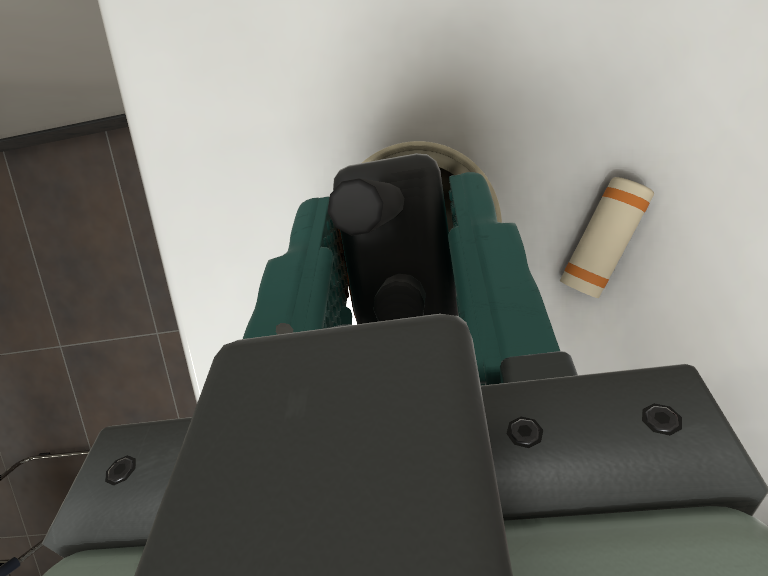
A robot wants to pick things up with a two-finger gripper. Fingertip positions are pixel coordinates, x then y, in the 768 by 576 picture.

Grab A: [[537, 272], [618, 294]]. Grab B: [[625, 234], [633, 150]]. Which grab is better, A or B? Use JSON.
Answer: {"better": "A", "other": "finger_hits_object"}

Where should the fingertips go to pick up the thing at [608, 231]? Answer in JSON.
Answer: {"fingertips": [[565, 222], [634, 251]]}

